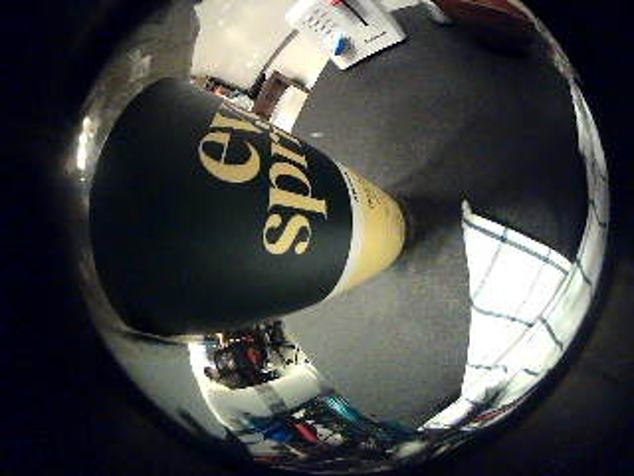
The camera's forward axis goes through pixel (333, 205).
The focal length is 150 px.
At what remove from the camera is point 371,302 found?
0.152 metres

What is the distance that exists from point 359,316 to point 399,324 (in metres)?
0.052

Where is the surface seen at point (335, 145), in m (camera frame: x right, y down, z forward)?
(-0.005, -0.099, 0.251)

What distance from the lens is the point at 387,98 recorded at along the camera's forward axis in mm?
196

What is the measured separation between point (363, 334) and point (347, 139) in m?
0.284

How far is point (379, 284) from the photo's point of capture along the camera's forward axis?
0.152 metres

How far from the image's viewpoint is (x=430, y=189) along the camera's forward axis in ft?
0.449

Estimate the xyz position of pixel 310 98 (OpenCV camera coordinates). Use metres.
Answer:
(-0.086, -0.311, 0.383)

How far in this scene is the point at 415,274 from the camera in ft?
0.426

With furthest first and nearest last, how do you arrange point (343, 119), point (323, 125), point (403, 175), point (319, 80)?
1. point (319, 80)
2. point (323, 125)
3. point (343, 119)
4. point (403, 175)

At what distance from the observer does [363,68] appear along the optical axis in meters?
0.250

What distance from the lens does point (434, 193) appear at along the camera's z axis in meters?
0.133

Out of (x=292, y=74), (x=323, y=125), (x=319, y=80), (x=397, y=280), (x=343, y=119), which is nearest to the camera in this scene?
(x=397, y=280)

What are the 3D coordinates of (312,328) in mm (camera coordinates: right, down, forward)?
(-45, 213, 201)

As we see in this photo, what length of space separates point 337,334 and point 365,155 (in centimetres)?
26.1

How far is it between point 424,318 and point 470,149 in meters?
0.175

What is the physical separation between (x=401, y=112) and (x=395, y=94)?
42mm

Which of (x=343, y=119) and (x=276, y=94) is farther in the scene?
(x=276, y=94)

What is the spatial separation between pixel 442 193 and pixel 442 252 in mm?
57

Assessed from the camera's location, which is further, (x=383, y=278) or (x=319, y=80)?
(x=319, y=80)

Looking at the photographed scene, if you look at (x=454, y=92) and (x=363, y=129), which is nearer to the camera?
(x=454, y=92)

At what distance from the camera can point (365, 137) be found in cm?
21.0

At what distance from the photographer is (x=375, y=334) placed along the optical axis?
0.448 feet
